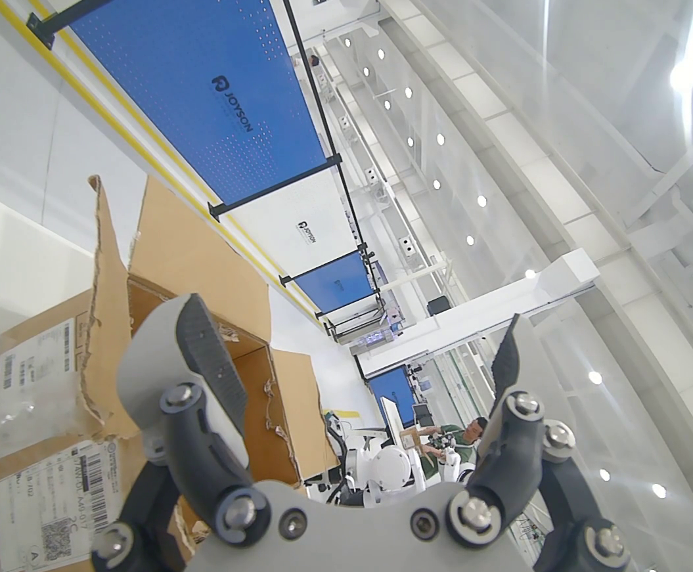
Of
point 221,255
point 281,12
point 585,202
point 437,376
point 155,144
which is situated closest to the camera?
point 221,255

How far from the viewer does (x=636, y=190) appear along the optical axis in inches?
185.79

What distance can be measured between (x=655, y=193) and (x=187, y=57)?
616.8 centimetres

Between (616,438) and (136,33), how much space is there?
839.9 cm

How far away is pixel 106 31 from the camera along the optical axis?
1.543 m

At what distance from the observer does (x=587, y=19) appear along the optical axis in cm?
440.6

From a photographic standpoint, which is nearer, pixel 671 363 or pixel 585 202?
pixel 671 363

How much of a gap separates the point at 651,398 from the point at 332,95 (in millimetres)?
10125

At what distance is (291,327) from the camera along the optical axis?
373.1cm

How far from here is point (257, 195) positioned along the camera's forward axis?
2690 millimetres

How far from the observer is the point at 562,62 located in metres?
5.096

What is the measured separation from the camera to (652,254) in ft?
14.906

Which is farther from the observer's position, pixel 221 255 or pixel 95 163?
pixel 95 163

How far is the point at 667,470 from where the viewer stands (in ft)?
15.286

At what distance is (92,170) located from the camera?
148.5 cm

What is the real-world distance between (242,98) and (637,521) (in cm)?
873.8

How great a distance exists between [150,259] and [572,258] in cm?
634.3

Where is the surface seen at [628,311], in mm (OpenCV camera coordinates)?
(4587, 407, 4733)

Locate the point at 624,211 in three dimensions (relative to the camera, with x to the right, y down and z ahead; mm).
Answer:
(4714, -1292, 5004)

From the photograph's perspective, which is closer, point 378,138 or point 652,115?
point 652,115

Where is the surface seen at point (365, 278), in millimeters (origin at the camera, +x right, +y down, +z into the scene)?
(271, -99, 4352)

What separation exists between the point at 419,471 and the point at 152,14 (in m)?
2.237

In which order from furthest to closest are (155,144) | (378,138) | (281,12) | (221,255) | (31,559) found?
(378,138) → (155,144) → (281,12) → (221,255) → (31,559)
